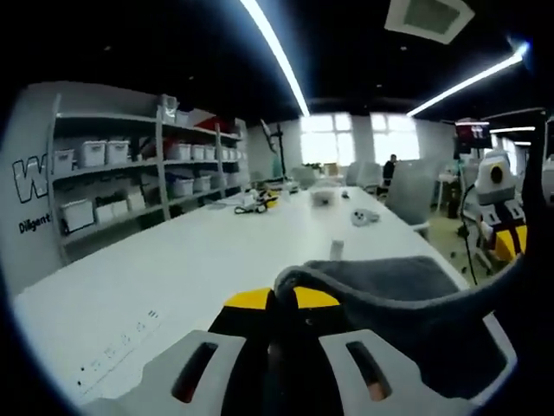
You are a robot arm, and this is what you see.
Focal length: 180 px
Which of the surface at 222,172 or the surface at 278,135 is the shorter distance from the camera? the surface at 278,135
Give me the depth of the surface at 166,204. 6.7 feet
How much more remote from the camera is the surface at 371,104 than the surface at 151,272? 12.7 feet
